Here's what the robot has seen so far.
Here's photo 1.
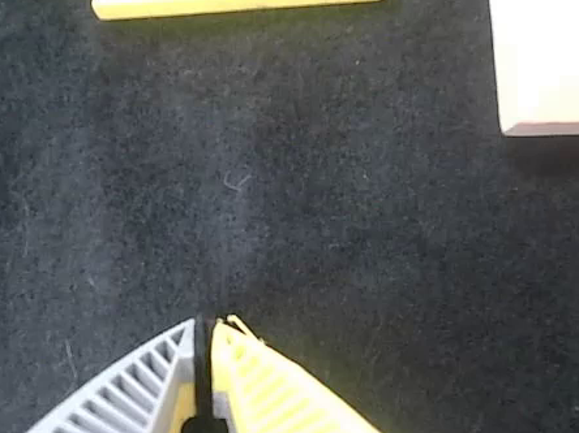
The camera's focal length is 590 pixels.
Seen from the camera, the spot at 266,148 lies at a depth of 5.3 inches.
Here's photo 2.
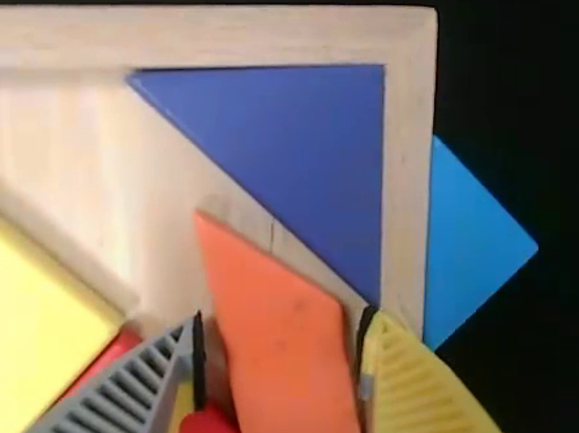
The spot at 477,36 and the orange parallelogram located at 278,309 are 2.7 inches apart.
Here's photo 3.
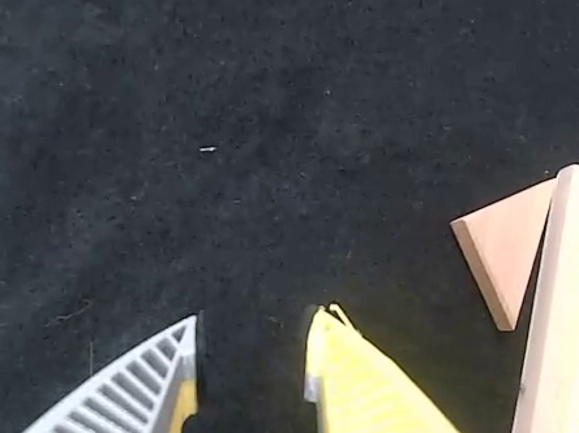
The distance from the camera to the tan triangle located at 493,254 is 6.8 inches.
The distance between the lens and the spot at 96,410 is 3.7 inches.
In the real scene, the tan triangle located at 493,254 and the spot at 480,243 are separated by 0.2 inches, point to point.
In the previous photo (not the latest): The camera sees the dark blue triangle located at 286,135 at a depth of 4.7 inches.
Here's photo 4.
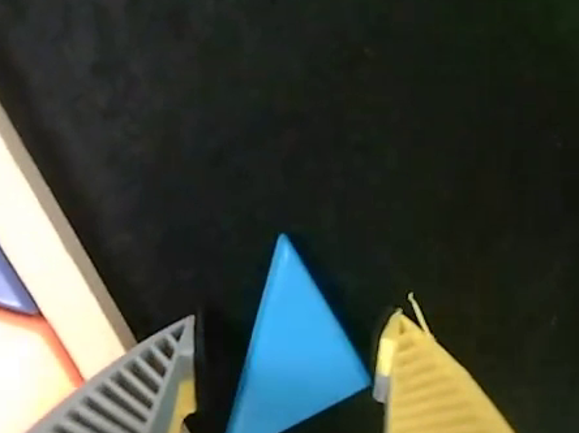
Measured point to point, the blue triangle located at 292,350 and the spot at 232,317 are 0.5 inches apart.
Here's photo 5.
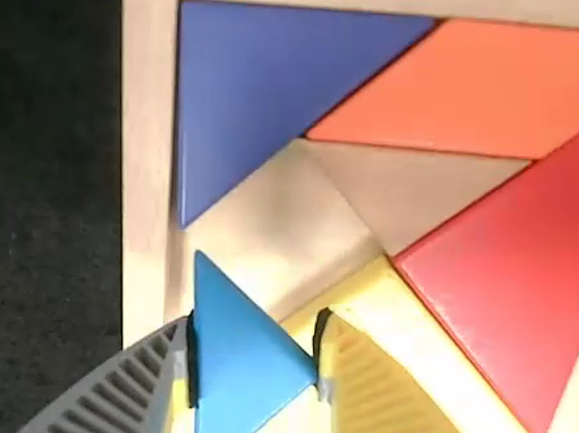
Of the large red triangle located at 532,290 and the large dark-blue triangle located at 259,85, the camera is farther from the large red triangle.
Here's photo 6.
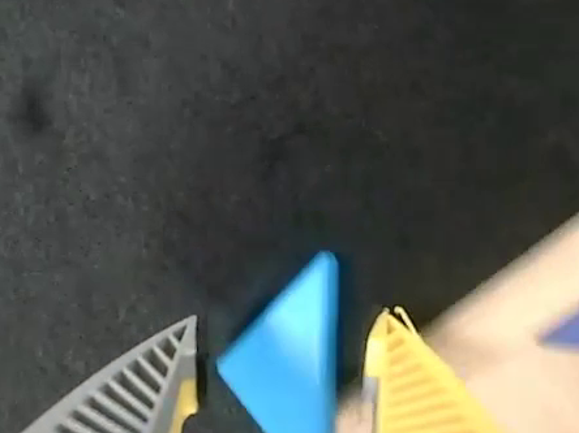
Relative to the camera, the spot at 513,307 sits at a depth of 4.7 inches.
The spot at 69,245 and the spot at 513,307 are 3.5 inches apart.
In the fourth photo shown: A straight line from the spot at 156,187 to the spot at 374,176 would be 1.6 inches long.
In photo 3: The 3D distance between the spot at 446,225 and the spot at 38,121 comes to 4.6 inches.
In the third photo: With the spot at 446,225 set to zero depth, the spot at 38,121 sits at -1.0 inches.
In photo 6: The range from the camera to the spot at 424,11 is 4.4 inches.
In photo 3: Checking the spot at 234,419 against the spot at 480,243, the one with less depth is the spot at 234,419.
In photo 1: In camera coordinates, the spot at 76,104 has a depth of 5.3 inches.
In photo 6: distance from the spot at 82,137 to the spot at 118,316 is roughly 1.5 inches
